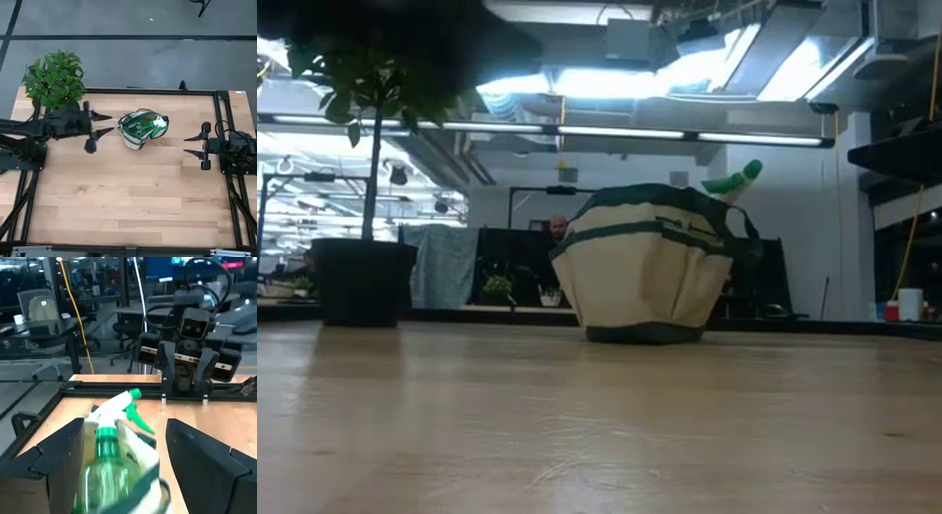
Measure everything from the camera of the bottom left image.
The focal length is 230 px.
Is the distance from the camera to the green spray bottle at (106, 453) smaller than the distance from the camera to pixel (226, 448)? (Y/N)
N
From this vantage point, how far off is pixel (233, 368)? Reply in plain English.
Its depth is about 45.9 cm.
distance from camera to pixel (69, 409)? Reply in plain English.
Pixel (69, 409) sits about 65.1 cm away.
Is the distance from the camera to pixel (72, 469) smaller than the distance from the camera to pixel (101, 304)? (Y/N)
Y
what is distance of pixel (101, 343) to the camera
Reply in plain English.
Approximately 364.8 cm.
How far off is pixel (56, 417) from whoever took this picture? Reply in plain English.
The camera is 61.5 cm from pixel (56, 417).
